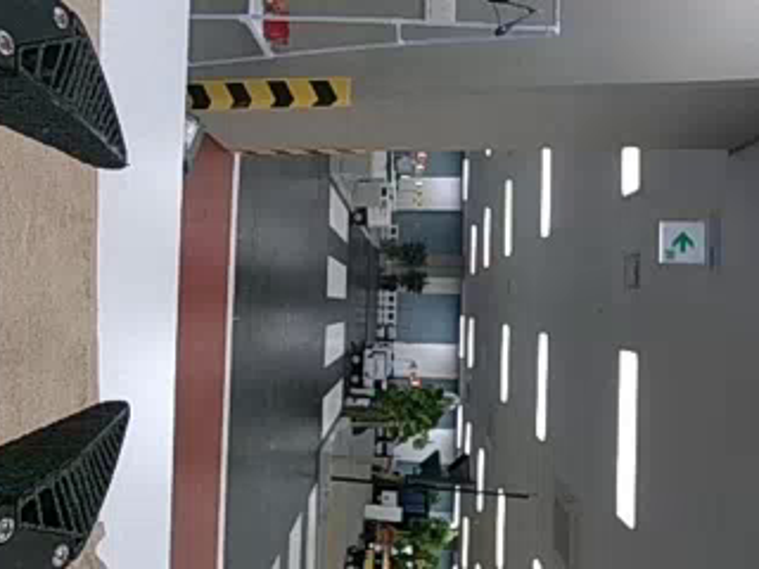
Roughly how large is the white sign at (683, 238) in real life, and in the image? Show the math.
Real size ≈ 23.0 cm
Edges: (683, 221), (683, 264)
Size in the image = 264 − 221 = 43 px
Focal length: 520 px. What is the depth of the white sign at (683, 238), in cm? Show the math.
Distance from the camera = focal length × real size ÷ size in the image = 520 × 23.0 ÷ 43 = 278.1 cm
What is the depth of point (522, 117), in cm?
232.5
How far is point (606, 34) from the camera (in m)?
1.983
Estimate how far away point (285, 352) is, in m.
4.642
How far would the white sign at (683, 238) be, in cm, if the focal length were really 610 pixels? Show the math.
Distance from the camera = focal length × real size ÷ size in the image = 610 × 23.0 ÷ 43 = 326.3 cm
